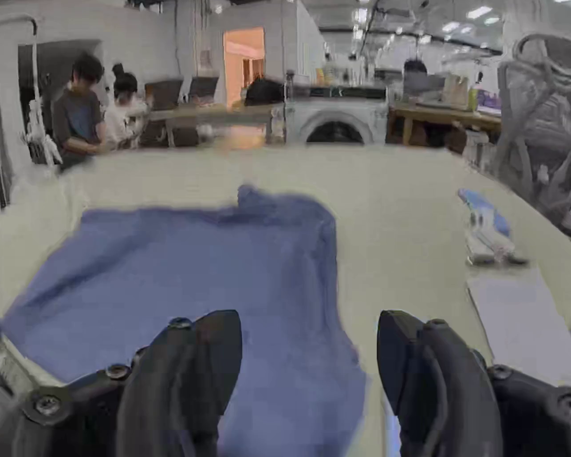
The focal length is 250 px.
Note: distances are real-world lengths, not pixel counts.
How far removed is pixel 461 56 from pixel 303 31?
470.0 cm

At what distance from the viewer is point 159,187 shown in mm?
754

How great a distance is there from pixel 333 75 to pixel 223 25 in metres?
5.729

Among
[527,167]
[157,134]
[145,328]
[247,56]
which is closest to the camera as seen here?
[145,328]

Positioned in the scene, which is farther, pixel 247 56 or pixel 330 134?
pixel 247 56

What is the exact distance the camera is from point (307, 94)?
1.271 metres

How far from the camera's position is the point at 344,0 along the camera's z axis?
5.014m

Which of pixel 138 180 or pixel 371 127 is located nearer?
pixel 138 180

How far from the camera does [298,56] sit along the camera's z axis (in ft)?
16.826

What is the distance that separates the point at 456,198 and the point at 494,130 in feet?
3.230

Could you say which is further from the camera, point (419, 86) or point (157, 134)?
point (157, 134)

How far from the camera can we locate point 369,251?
17.03 inches

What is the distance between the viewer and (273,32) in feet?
15.848

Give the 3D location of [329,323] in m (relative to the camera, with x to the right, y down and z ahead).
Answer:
(0.054, 0.123, 0.306)

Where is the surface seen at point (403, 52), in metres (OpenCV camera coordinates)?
(3.422, -5.190, 5.667)

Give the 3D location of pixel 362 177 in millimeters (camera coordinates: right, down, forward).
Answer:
(242, -159, 755)

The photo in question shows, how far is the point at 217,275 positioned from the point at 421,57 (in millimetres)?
8368

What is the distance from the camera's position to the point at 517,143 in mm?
675

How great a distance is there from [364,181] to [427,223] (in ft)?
0.899

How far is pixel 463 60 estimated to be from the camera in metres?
4.898

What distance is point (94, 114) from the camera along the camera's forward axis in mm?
1416

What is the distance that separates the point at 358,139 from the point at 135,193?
1.175 meters

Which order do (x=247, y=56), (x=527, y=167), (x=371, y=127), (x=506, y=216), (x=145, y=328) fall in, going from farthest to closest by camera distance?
(x=247, y=56)
(x=371, y=127)
(x=527, y=167)
(x=506, y=216)
(x=145, y=328)
